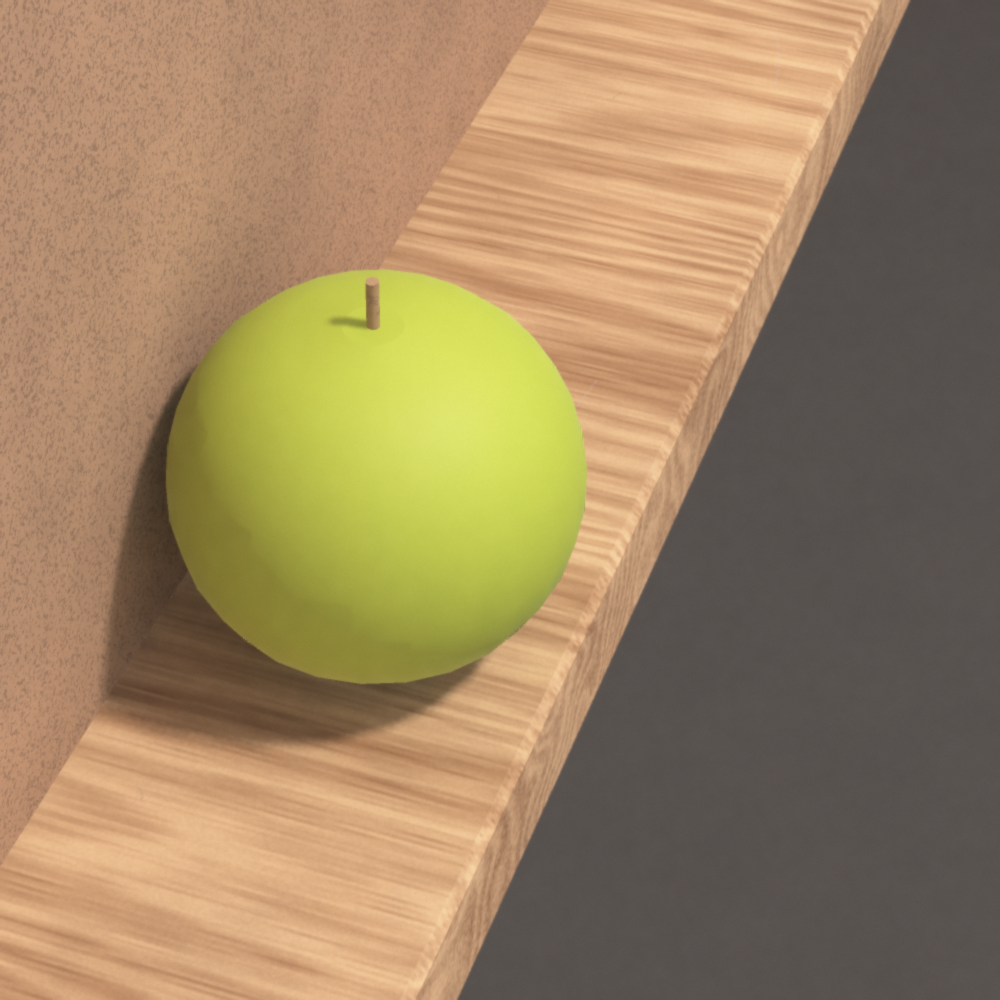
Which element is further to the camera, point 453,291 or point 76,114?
point 453,291

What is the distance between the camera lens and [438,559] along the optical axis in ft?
1.667

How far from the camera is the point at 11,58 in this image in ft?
1.458

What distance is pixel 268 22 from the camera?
547 mm

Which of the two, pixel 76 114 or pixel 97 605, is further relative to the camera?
pixel 97 605

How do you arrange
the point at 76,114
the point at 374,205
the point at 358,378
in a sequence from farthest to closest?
the point at 374,205
the point at 358,378
the point at 76,114

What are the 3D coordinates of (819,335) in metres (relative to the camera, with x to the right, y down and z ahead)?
(0.197, -0.101, 1.752)

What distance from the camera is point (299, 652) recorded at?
1.719 feet

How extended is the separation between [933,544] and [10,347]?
1191 millimetres

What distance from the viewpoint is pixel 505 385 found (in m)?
0.517

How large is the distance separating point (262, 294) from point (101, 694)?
90 mm

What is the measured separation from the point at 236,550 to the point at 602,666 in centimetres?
10.6

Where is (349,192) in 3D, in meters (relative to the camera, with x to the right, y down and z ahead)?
(-0.033, -0.067, 0.617)

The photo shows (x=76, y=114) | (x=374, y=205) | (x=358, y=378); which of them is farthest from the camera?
(x=374, y=205)

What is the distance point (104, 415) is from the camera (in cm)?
51.5

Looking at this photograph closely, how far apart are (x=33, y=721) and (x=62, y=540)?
0.113 feet

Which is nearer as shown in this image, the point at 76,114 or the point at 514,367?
the point at 76,114

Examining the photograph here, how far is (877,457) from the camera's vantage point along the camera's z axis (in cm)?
166.9

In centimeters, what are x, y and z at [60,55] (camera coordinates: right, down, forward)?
(-7.1, -7.2, 46.1)

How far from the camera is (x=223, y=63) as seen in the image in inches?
20.85

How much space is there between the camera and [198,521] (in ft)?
1.707

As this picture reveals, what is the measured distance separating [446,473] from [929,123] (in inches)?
57.80

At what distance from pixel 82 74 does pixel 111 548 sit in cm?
10.1
